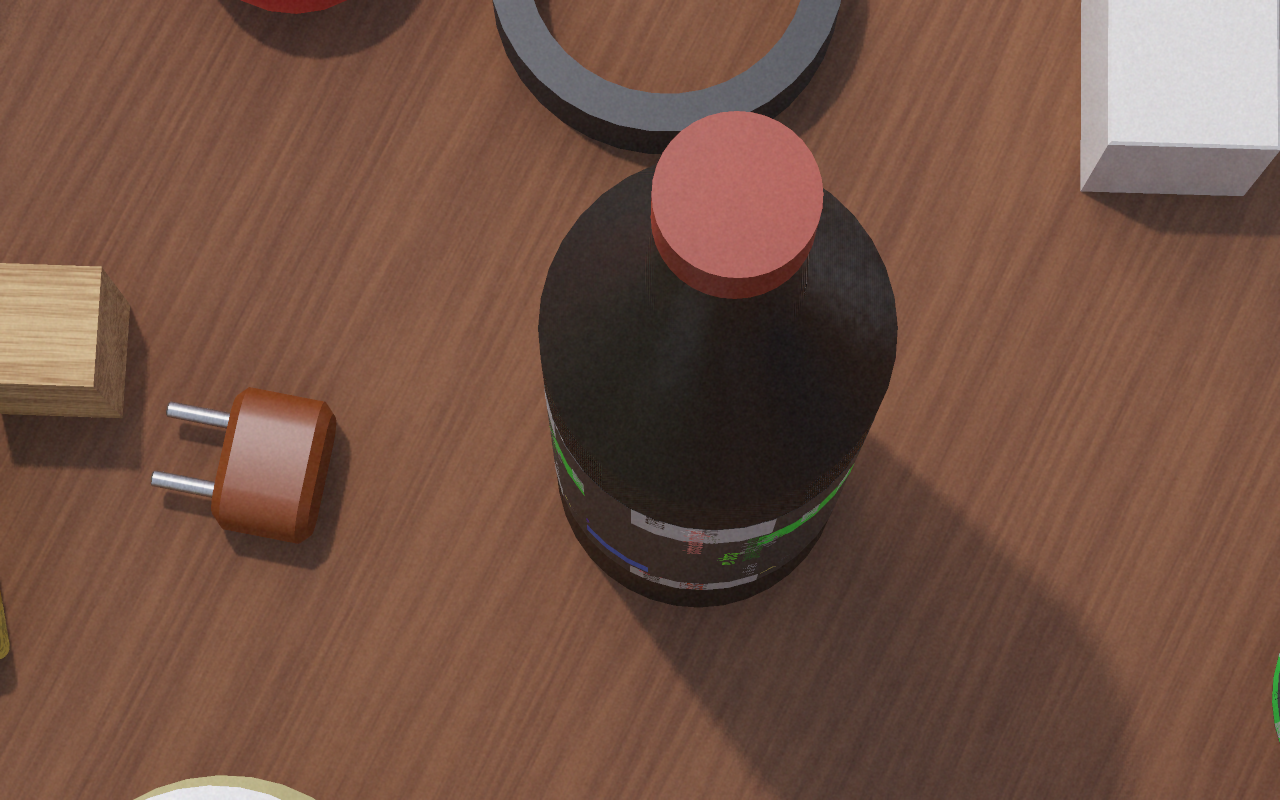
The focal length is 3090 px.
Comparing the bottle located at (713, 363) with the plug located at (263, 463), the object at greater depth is the plug.
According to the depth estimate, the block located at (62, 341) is 0.79 meters from the camera.
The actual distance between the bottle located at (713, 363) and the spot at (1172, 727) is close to 0.27 meters.
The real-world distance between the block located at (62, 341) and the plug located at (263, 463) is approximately 0.06 meters.
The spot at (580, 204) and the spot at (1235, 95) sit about 0.18 meters from each other.
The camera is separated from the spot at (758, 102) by 0.83 meters.
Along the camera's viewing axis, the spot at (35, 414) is 0.83 meters out.
